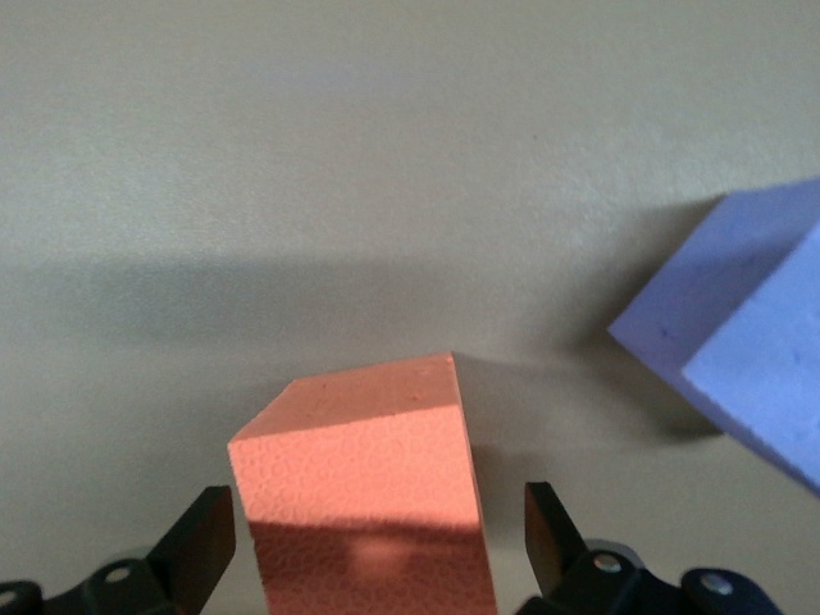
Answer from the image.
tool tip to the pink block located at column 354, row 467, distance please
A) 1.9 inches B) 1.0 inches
A

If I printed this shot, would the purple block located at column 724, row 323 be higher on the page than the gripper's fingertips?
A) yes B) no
A

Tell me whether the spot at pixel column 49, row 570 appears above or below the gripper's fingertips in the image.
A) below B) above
A

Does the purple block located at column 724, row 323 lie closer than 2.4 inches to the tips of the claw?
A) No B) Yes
A

